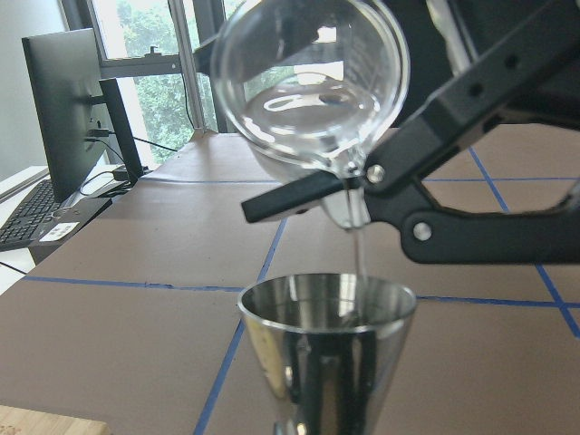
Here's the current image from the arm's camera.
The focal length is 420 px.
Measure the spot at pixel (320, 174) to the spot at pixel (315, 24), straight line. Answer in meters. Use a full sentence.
A string stretched from the spot at pixel (320, 174) to the spot at pixel (315, 24) would measure 0.072 meters.
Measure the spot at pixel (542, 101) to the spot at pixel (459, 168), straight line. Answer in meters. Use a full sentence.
A string stretched from the spot at pixel (542, 101) to the spot at pixel (459, 168) would measure 0.853 meters.
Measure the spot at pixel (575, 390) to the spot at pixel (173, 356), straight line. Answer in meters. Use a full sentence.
A string stretched from the spot at pixel (575, 390) to the spot at pixel (173, 356) would measure 0.434 meters.
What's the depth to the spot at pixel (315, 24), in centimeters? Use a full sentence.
Seen from the camera, the spot at pixel (315, 24) lies at a depth of 19.8 centimeters.
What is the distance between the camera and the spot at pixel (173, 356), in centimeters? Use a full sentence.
The spot at pixel (173, 356) is at a depth of 50.7 centimeters.
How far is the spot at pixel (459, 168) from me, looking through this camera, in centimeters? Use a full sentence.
The distance between the lens and the spot at pixel (459, 168) is 94.3 centimeters.
